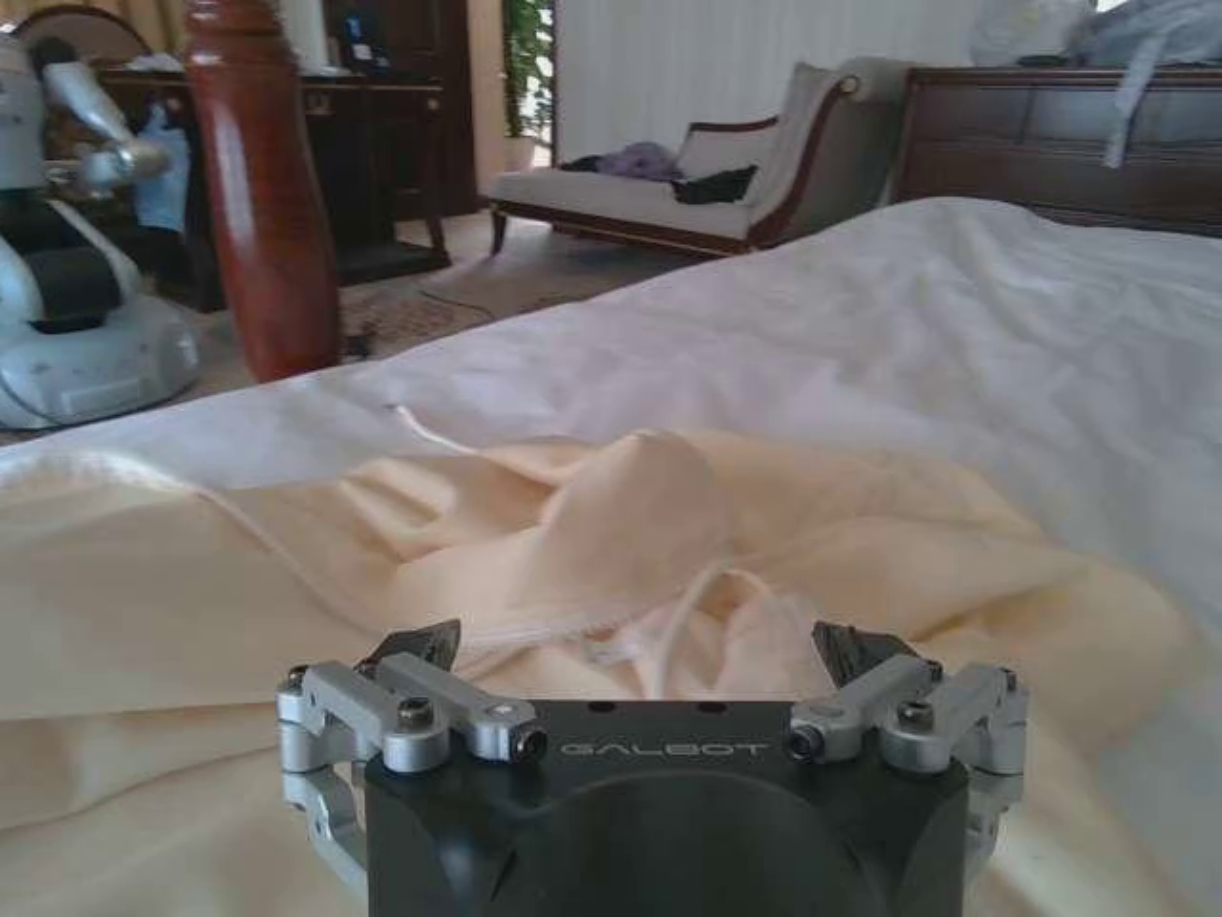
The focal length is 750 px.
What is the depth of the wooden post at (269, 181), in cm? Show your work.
Physical span: about 8.8 cm
Edge pixels: (211, 194), (314, 173)
Span in the image = sqrt((314 - 211)^2 + (194 - 173)^2) = 105 px
Distance from the camera = focal length * physical span / span in the image = 750 * 8.8 / 105 = 62.9 cm
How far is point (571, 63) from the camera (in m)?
4.043
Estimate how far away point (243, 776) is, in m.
0.228
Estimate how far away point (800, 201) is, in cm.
270.4
